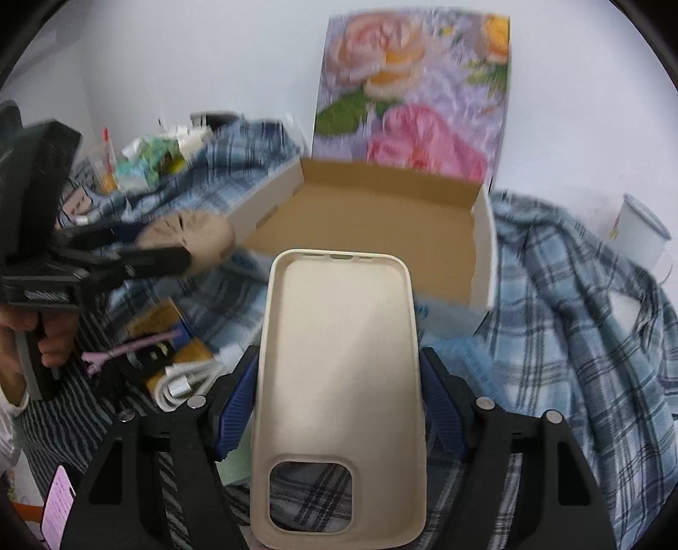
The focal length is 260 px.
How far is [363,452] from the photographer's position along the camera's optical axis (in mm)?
87

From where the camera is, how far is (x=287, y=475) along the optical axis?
0.368 feet

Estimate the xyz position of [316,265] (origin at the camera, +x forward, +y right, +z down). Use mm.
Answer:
(136, -11, -9)

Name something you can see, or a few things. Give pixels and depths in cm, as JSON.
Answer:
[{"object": "cream phone case", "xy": [339, 372], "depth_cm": 10.4}]

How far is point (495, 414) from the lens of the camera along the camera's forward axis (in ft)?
0.205

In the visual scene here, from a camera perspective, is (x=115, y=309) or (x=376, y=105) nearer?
(x=115, y=309)

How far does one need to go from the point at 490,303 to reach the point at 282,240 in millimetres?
202

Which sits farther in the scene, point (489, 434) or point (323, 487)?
point (323, 487)

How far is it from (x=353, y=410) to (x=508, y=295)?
0.176 m

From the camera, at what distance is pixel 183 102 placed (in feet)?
1.988

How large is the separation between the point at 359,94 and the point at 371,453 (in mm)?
429

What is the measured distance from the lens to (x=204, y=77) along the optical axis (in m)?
0.502

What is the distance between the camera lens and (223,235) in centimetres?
16.8

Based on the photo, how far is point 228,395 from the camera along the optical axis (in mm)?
77

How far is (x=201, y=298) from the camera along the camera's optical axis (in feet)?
0.706

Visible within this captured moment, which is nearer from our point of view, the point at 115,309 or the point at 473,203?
the point at 115,309

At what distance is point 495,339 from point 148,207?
0.489 m

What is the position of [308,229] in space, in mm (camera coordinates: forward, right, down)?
(272, -32, -57)
